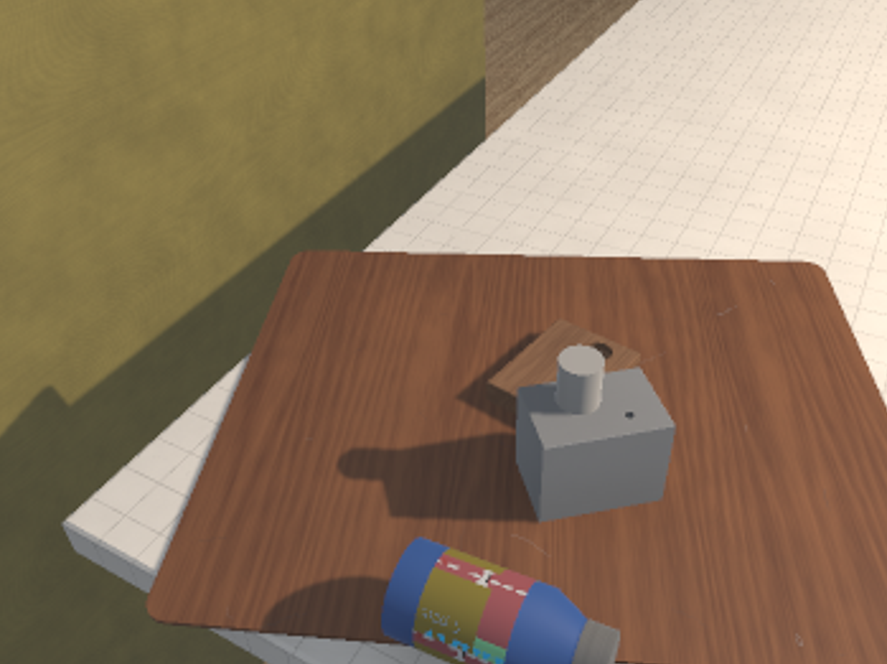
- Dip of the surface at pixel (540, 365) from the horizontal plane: 0 degrees
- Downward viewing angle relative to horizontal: 39 degrees
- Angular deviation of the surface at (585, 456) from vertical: 0 degrees
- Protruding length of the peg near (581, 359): 0.026 m
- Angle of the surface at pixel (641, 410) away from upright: 89 degrees
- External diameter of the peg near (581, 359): 0.022 m
